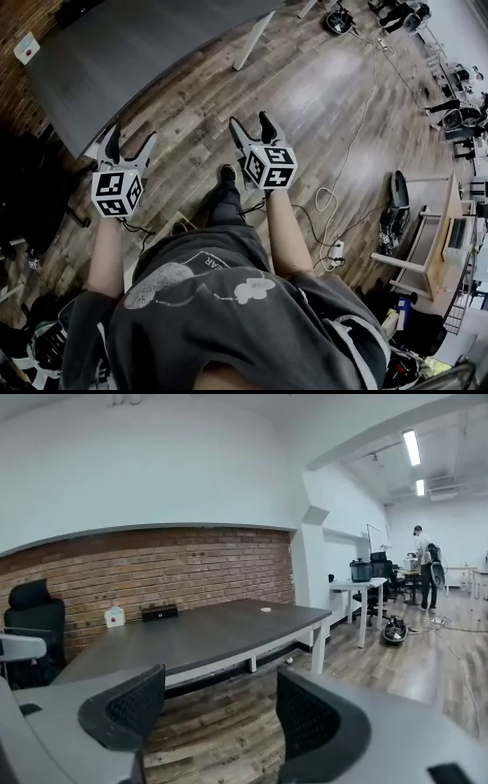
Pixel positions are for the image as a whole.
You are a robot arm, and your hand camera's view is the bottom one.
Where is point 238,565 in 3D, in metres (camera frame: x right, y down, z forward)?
(-0.046, -0.227, 1.446)

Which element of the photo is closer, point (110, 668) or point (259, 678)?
point (110, 668)

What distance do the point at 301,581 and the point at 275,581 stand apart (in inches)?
12.44

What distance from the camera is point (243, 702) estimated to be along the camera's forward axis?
1.095 metres

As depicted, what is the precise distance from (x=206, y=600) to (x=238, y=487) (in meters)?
1.063

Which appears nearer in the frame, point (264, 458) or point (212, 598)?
point (212, 598)

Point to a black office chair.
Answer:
[36,621]

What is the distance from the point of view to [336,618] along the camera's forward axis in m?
2.306

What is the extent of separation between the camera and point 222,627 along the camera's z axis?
2.392 feet

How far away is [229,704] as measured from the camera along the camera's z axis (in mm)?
1070

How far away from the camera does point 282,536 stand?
1743 mm

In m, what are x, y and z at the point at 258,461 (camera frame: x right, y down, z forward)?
(0.200, -1.356, 1.406)

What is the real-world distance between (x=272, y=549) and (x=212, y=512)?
77.1 centimetres

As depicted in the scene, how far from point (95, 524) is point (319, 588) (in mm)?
2190

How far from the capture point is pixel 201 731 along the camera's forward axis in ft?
2.615

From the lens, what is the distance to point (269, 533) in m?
1.645

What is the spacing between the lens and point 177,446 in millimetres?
968

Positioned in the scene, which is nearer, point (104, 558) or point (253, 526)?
point (104, 558)
